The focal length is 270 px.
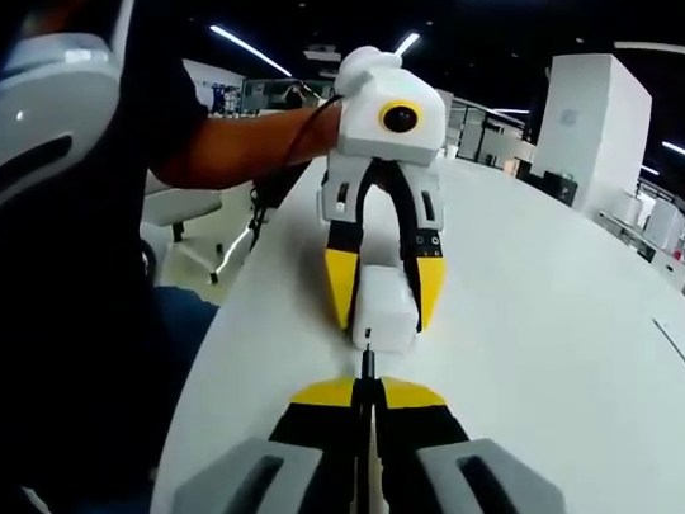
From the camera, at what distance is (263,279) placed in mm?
215

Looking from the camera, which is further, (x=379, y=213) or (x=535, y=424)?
(x=379, y=213)

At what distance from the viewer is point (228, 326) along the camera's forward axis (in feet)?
0.540

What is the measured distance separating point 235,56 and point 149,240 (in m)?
5.972

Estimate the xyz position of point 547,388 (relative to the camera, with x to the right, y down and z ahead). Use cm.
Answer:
(14.1, 9.3, 13.0)

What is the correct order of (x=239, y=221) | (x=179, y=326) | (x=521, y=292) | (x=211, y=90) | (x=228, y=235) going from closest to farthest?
(x=521, y=292) → (x=179, y=326) → (x=228, y=235) → (x=239, y=221) → (x=211, y=90)

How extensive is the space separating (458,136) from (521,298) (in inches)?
272.81

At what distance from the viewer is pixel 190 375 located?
12.6cm

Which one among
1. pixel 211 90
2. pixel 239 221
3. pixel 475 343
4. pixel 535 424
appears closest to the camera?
pixel 535 424

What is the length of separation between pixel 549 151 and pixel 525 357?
10.834ft

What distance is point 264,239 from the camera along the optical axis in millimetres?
276

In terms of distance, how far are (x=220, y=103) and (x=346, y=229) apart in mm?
6640

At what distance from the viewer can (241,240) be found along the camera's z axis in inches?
76.37

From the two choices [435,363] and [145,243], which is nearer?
[435,363]

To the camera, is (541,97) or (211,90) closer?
(541,97)

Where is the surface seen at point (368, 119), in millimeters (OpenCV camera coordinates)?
(14, -82, 146)

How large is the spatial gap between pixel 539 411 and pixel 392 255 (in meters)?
0.203

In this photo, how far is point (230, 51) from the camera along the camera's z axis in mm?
3917

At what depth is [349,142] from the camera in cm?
16.0

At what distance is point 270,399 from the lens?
12.4 centimetres

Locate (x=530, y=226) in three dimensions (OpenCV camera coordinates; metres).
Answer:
(0.405, -0.069, 0.477)

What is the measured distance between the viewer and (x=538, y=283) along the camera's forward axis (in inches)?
10.22

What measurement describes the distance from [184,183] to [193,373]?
25.4cm
